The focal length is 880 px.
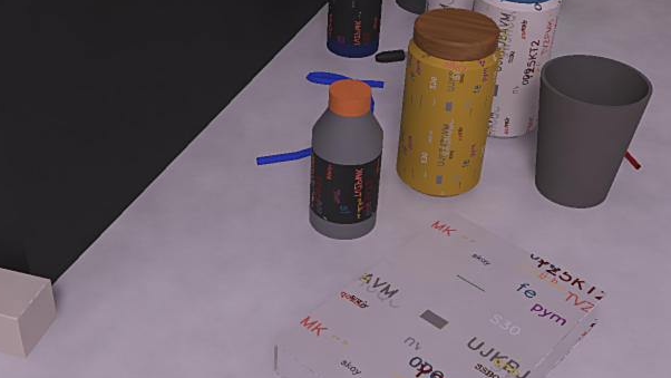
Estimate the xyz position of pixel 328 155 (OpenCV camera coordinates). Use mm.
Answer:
(-5, -24, 623)

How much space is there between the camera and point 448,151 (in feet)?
2.227

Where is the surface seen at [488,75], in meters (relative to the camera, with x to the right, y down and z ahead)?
(0.113, -0.084, 0.650)

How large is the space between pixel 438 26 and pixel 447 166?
110 mm

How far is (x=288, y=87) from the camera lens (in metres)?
0.846

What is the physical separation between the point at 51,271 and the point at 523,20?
411 millimetres

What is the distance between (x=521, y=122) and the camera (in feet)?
2.537

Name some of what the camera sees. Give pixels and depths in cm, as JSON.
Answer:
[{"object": "jar", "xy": [522, 37], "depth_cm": 72.2}, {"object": "book", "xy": [438, 335], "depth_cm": 55.2}]

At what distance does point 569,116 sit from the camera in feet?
2.149

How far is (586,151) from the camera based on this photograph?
66.8cm

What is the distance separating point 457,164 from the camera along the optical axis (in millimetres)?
687

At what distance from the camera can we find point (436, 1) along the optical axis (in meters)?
0.817

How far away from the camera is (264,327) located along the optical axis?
58.6 cm
